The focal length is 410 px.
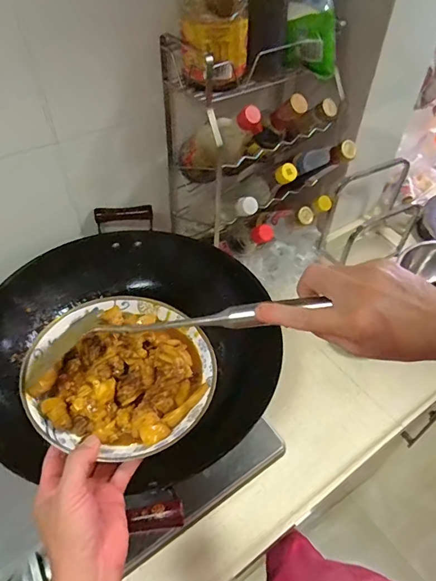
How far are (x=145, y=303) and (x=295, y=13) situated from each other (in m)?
0.514

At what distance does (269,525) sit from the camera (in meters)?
0.630

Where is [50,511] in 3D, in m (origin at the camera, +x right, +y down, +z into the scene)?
(-0.146, 0.192, 0.360)

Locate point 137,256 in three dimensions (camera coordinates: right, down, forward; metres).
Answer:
(-0.155, -0.065, 0.801)

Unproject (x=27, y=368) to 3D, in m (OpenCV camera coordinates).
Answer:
(-0.214, 0.087, 0.463)

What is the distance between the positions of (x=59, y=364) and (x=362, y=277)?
350 mm

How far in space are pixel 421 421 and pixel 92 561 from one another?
0.972 m

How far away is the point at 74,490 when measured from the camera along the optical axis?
364 millimetres

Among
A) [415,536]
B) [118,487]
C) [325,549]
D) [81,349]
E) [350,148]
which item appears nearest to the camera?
[118,487]

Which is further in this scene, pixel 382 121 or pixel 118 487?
pixel 382 121

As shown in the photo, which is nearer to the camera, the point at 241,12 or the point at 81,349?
the point at 81,349

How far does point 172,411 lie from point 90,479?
0.106 meters

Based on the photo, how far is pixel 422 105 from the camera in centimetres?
94.6

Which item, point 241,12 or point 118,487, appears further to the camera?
point 241,12

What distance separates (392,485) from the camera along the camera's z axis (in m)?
1.402

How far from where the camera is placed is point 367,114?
43.98 inches

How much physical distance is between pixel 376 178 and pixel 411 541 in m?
1.117

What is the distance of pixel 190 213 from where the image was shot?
85.9 cm

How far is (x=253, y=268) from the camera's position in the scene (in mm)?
863

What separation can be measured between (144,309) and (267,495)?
357 mm

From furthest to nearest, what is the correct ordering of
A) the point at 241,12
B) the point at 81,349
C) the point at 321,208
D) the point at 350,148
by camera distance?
the point at 321,208 > the point at 350,148 > the point at 241,12 > the point at 81,349

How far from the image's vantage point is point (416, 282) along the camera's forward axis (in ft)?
1.080

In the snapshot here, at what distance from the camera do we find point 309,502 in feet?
2.136
